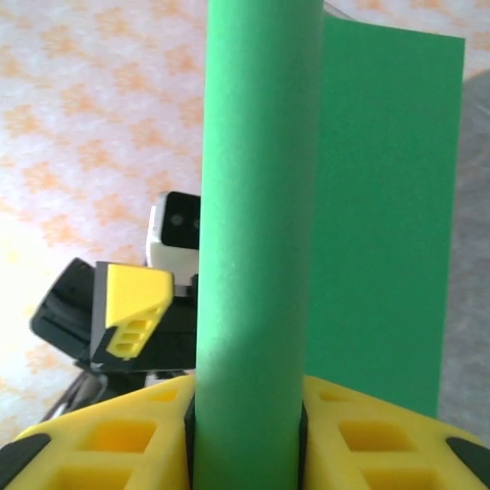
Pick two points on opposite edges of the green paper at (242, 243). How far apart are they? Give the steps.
Real size ≈ 1.8 cm
Endpoints: (200, 242), (309, 246)
Size in the image = √((309 - 200)² + (246 - 242)²) = 109 px
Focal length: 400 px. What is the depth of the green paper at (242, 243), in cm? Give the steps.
Depth = focal length × real size / size in the image = 400 × 1.8 / 109 = 6.6 cm
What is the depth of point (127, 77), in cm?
66.7
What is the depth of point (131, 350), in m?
0.224
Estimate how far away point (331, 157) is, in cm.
12.5
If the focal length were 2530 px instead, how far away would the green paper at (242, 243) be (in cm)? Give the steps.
Depth = focal length × real size / size in the image = 2530 × 1.8 / 109 = 41.8 cm
